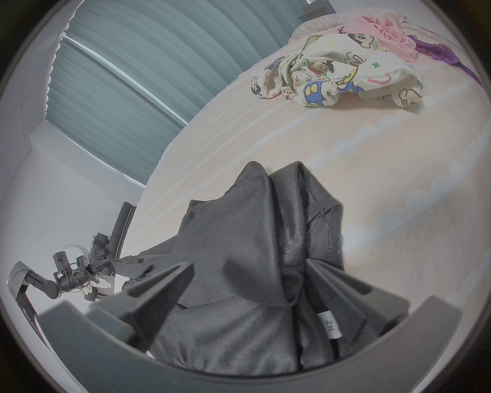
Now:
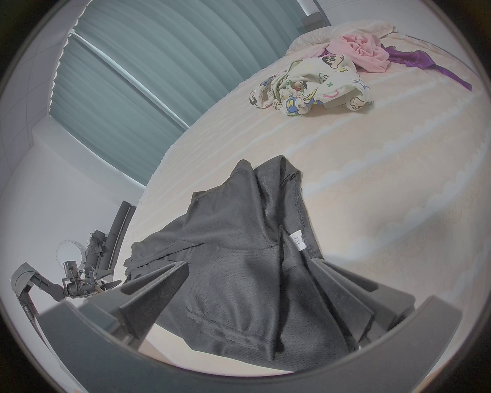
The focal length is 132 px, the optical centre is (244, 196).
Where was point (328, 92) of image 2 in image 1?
[376, 76]
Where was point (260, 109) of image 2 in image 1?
[266, 99]
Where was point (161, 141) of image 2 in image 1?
[159, 139]
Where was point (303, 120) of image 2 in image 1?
[331, 114]
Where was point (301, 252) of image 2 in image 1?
[333, 340]
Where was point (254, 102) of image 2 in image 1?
[257, 91]
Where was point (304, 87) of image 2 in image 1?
[328, 70]
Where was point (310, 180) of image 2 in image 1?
[356, 221]
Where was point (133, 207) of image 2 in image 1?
[134, 208]
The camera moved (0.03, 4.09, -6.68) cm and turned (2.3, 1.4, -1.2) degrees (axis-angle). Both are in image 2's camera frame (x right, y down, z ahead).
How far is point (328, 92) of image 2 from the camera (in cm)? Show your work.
Match in image 1: (376, 76)
Lens distortion: too large to triangulate
Depth ≈ 12.8 cm
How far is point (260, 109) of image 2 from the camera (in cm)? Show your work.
Match in image 1: (266, 99)
Lens distortion: too large to triangulate
Depth ≈ 32.5 cm
